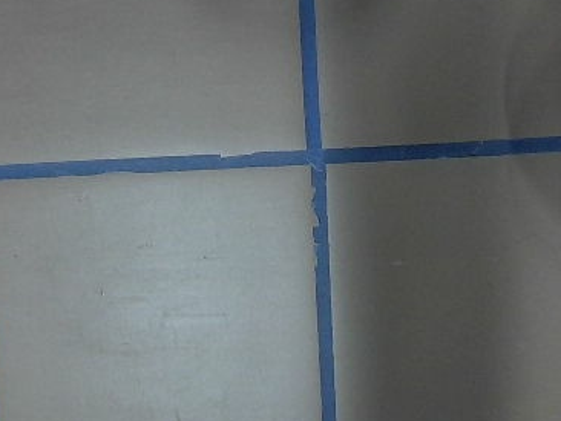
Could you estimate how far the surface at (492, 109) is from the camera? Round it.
Roughly 18 inches from the viewpoint.
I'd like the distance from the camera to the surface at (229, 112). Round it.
It's 18 inches away.
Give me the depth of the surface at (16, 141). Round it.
Depth: 19 inches.
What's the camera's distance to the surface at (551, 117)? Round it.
About 18 inches from the camera.
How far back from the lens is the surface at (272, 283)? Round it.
Looks like 19 inches.
